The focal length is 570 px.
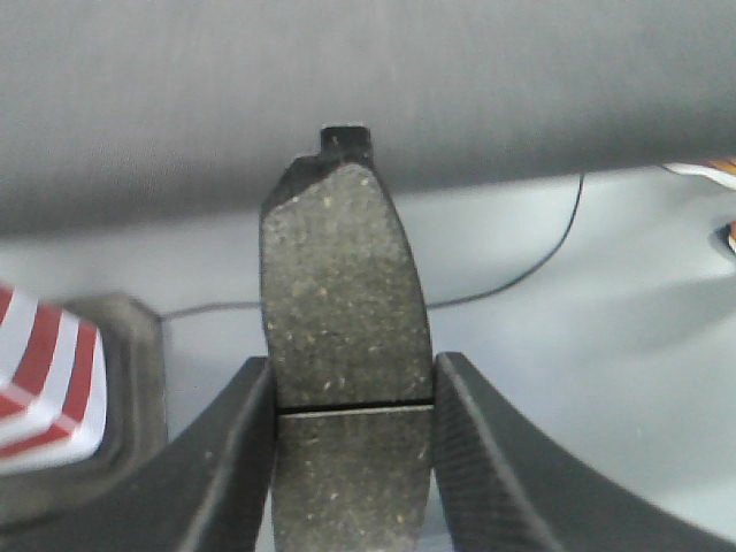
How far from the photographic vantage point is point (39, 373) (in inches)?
30.99

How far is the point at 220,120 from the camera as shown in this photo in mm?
399

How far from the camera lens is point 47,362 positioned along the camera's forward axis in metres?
0.811

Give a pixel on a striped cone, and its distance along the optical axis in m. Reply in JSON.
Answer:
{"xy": [46, 374], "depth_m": 0.801}

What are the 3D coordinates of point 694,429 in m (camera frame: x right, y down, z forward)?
(0.560, 0.292, 0.952)

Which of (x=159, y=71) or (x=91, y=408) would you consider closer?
(x=159, y=71)

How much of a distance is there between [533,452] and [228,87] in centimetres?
37.9

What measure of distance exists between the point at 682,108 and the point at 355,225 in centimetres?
43.8

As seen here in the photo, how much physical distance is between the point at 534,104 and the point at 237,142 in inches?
8.91

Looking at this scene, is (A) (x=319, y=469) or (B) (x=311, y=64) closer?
(A) (x=319, y=469)

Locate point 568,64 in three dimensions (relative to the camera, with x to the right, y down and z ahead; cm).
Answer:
(17.1, -15.1, 46.0)

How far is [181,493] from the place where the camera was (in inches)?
2.86

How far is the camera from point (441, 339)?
100.3 cm

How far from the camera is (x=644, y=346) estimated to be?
100.7cm

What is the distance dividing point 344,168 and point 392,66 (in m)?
0.338

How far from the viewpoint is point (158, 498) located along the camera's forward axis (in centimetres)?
7.3

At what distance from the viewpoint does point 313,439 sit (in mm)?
117
